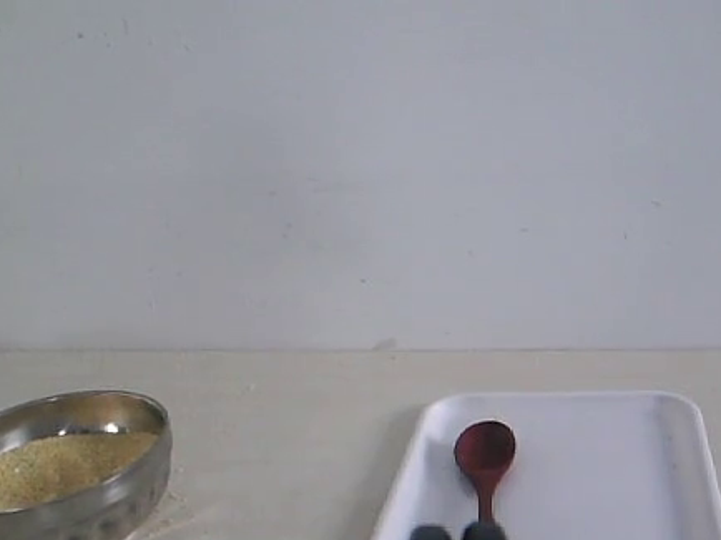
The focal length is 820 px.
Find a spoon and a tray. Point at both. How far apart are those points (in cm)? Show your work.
Spoon: pixel (484, 451), depth ~ 53.7 cm
Tray: pixel (633, 534), depth ~ 46.7 cm
Gap across the image ~ 9.2 cm
Depth gap = 53.7 - 46.7 = 7.0 cm
Distance = sqrt(gap across the image**2 + depth gap**2) = sqrt(9.2**2 + 7.0**2) = 11.6 cm
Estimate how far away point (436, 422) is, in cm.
59.1
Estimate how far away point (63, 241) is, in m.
0.731
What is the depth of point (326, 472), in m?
0.556
